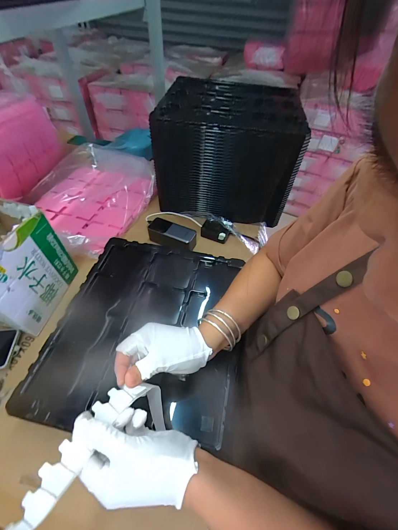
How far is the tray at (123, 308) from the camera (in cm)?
45.9
